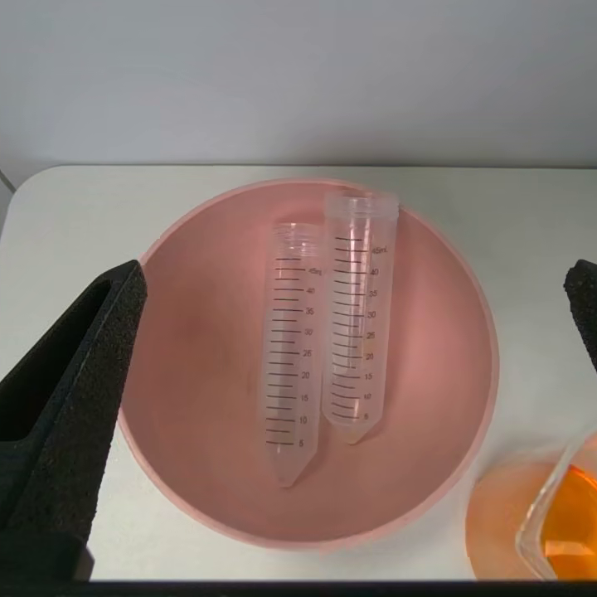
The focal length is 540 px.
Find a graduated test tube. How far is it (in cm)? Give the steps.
Position in the image: (291, 357)
Opposite edges: (286, 486), (296, 224)
Apparent span = sqrt((296 - 286)**2 + (486 - 224)**2) = 262 px
True span ~ 12.0 cm
Depth = focal length * true span / apparent span = 540 * 12.0 / 262 = 24.7 cm
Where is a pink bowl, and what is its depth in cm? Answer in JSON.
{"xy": [369, 483], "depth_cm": 22.6}
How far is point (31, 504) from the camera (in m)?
0.070
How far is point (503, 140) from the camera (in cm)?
31.5
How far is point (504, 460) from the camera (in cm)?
26.2
